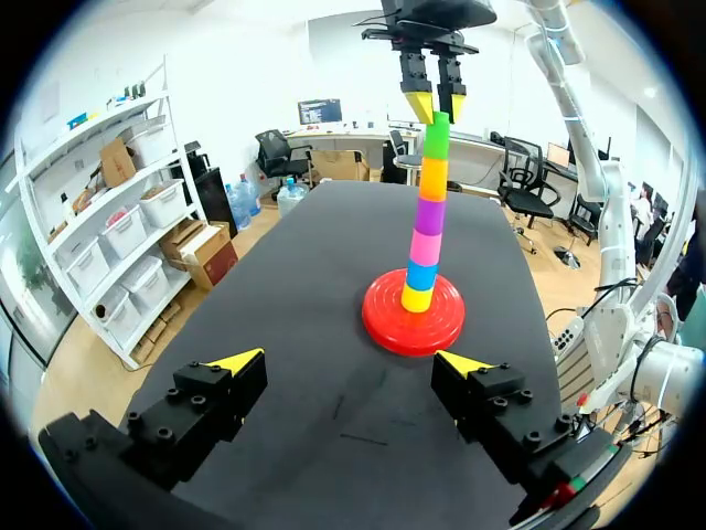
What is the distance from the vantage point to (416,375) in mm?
302

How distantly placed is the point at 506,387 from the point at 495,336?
1.048 ft

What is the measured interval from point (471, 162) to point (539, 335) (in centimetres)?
291.5

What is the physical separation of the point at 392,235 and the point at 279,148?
2.614 metres

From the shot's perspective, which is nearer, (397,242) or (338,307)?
(338,307)

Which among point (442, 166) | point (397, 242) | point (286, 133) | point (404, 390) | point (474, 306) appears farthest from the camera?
point (286, 133)

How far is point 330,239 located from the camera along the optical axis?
1.983 ft

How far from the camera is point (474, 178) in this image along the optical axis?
266.2 cm

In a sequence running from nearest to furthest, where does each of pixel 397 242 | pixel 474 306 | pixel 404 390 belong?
pixel 404 390, pixel 474 306, pixel 397 242

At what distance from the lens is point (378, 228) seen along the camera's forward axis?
638mm

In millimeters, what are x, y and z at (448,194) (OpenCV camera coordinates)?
(345, -308, 853)

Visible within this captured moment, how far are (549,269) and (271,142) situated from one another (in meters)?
3.354

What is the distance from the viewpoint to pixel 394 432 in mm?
239

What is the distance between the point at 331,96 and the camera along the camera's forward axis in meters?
2.450

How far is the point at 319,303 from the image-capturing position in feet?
1.396

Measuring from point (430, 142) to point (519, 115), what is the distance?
3.122 metres

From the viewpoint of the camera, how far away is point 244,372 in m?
0.096

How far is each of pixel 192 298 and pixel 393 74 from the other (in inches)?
127.36

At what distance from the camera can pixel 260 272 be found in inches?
19.96

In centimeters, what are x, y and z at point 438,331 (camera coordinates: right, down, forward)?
(11.5, 9.1, 33.2)

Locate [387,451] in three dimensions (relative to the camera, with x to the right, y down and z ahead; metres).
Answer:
(0.031, 0.217, 0.220)

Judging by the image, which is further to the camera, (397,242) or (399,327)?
(397,242)

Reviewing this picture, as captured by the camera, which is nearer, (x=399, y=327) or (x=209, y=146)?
(x=399, y=327)
